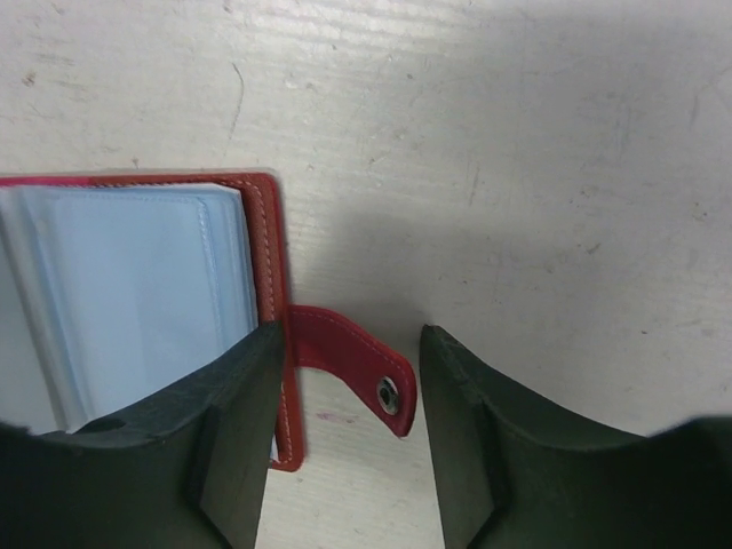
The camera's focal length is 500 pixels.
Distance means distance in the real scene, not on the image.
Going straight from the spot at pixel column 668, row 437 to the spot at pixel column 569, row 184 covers 10.2 cm.
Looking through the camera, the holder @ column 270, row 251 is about 14.6 cm away.
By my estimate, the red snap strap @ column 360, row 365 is 13.8 cm from the camera.
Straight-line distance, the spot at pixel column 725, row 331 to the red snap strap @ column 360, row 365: 10.0 cm.
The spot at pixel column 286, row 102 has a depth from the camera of 13.3 cm.
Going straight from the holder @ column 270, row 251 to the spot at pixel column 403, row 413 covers 6.0 cm.
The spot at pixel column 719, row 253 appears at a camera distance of 12.8 cm.
